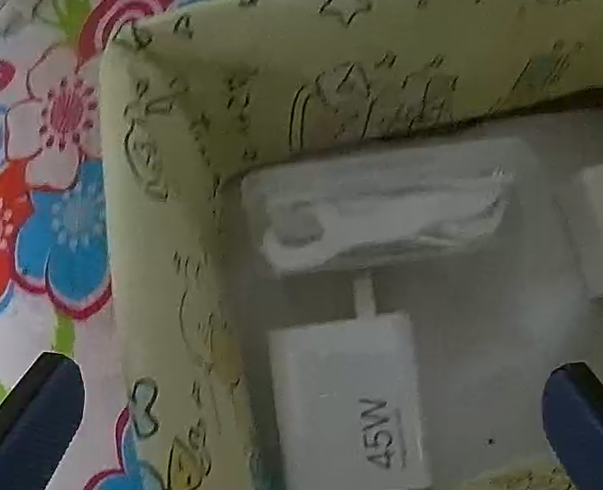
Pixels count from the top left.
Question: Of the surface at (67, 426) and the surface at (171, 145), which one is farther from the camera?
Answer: surface at (171, 145)

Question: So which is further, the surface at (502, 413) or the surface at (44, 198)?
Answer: surface at (44, 198)

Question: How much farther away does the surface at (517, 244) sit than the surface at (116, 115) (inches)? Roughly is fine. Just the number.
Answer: 3

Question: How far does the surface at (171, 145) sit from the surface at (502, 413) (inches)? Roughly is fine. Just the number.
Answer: 6

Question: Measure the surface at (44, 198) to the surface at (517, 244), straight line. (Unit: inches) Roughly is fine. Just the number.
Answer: 8

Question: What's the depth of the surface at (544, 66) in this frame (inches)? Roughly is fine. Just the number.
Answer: 7

